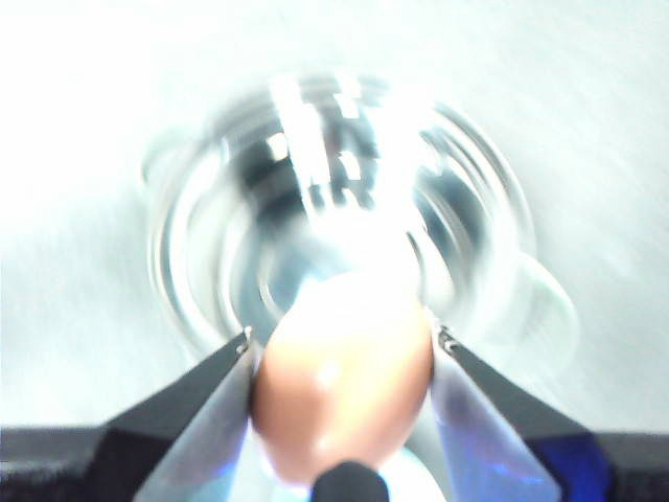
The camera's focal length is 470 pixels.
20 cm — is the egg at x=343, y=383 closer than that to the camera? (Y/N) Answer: Y
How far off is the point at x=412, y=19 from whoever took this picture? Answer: 53.3 cm
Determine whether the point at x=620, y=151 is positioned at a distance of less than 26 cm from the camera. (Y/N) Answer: N
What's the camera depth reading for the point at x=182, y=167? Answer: 30.9 cm
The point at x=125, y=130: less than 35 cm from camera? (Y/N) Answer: N
